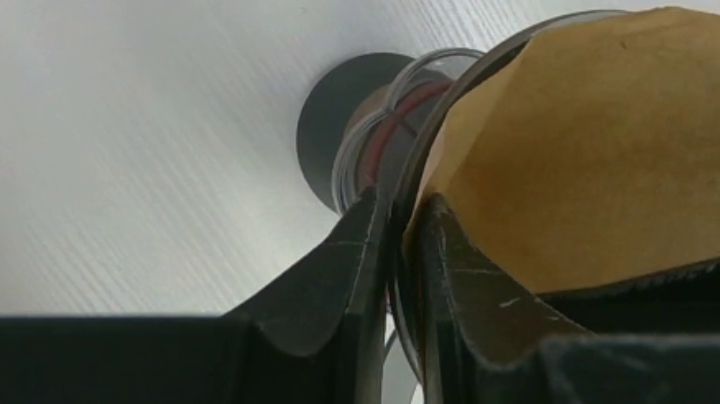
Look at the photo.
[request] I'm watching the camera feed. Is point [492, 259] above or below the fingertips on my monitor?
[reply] Below.
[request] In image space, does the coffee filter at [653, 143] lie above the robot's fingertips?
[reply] Yes.
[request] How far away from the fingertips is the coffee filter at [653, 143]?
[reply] Approximately 2.7 inches.
